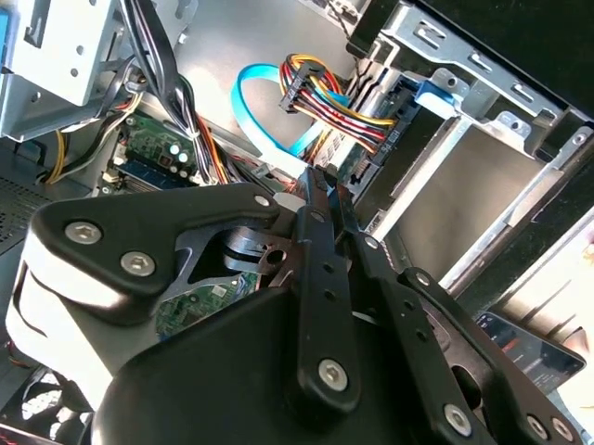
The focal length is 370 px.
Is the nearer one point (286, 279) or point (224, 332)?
point (224, 332)

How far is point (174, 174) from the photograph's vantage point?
32.8 centimetres

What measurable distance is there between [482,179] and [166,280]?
0.721 feet

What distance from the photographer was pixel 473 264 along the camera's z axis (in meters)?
0.182

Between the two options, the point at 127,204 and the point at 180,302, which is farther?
the point at 180,302

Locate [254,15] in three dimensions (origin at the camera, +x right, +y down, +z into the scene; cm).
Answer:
(-3.3, -16.3, 28.9)

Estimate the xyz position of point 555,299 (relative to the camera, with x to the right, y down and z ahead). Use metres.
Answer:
(0.281, 0.086, 0.393)

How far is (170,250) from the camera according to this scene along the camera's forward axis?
0.255 feet

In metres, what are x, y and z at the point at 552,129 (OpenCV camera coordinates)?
(0.107, -0.038, 0.152)

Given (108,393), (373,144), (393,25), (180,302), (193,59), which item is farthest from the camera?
(180,302)

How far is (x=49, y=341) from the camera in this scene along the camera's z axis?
0.074m

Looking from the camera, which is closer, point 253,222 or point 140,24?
point 253,222

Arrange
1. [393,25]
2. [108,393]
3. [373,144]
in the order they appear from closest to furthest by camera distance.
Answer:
[108,393], [393,25], [373,144]

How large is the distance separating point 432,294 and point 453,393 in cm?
4.3

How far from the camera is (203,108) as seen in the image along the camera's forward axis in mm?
324

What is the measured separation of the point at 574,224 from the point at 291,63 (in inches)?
5.83

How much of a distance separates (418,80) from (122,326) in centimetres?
14.8

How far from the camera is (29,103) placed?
0.605 ft

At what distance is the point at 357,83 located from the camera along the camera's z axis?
236 millimetres

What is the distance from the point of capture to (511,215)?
172 mm

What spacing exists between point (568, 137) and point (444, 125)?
0.163 ft

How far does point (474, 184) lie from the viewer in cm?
23.9

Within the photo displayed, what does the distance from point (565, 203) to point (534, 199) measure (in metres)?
0.012
